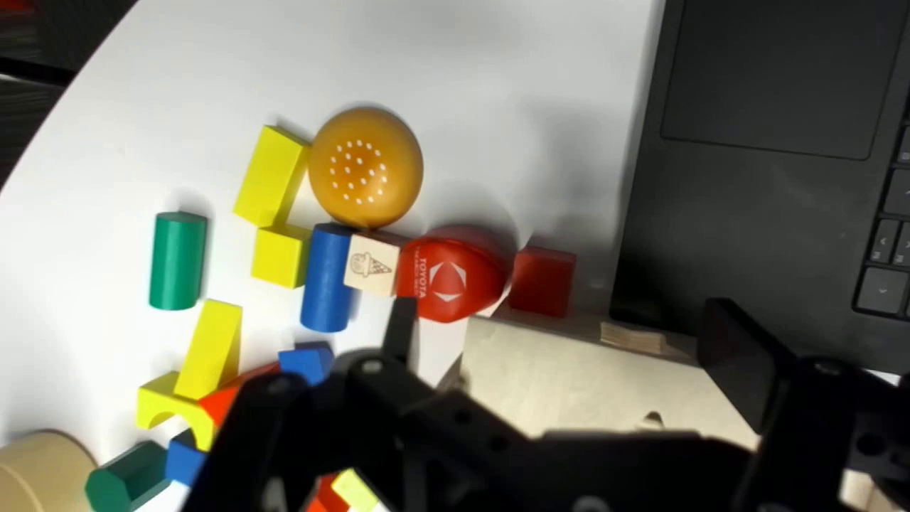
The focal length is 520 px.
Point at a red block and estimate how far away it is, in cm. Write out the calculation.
Pixel: (544, 267)
Endpoints: (512, 276), (571, 286)
Span in the image = sqrt((571 - 512)^2 + (286 - 276)^2) = 60 px
True span: about 2.9 cm
Depth = focal length * true span / span in the image = 520 * 2.9 / 60 = 25.1 cm
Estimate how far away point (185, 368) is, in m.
0.345
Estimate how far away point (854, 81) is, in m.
0.230
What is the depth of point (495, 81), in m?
0.282
